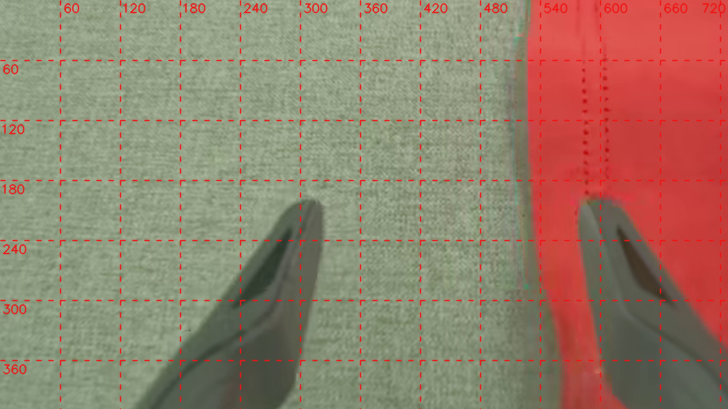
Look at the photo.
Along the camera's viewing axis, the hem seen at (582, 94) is 15.5 cm out.
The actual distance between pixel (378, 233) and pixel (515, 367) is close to 4.5 cm.
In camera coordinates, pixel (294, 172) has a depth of 16.4 cm.
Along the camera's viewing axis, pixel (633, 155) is 14.7 cm out.
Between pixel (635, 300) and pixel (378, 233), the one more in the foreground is pixel (635, 300).
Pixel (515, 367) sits 13.9 cm from the camera.
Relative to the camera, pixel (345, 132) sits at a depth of 16.8 cm.
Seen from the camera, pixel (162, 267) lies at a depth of 15.8 cm.
